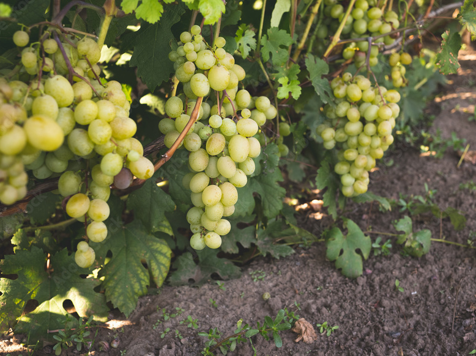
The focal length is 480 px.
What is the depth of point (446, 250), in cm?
74.5
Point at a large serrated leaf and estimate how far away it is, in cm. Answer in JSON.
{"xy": [41, 292], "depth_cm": 61.2}
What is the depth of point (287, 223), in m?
0.750
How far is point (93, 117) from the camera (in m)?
0.409
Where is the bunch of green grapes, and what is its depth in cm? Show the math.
Pixel: (213, 133)
Opposite edges: (199, 27), (217, 247)
Size in pixels = sqrt((217 - 199)**2 + (247 - 27)**2) = 221 px
True size ~ 23.0 cm
Distance from the camera = focal length * true size / size in pixels = 480 * 23.0 / 221 = 50.0 cm
